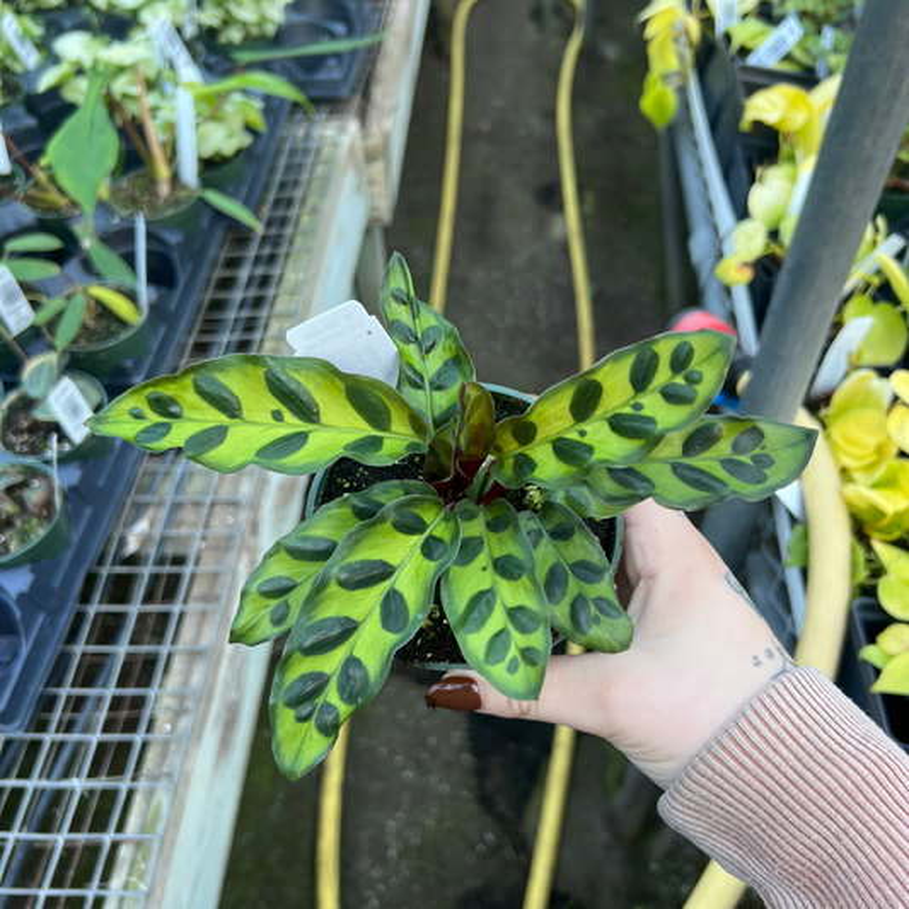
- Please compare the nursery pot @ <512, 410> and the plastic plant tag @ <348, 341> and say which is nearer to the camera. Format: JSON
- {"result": "plastic plant tag"}
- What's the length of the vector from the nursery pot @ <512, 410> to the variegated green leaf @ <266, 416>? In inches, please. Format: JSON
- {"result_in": 4.4}
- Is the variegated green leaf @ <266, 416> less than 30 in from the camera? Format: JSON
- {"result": true}
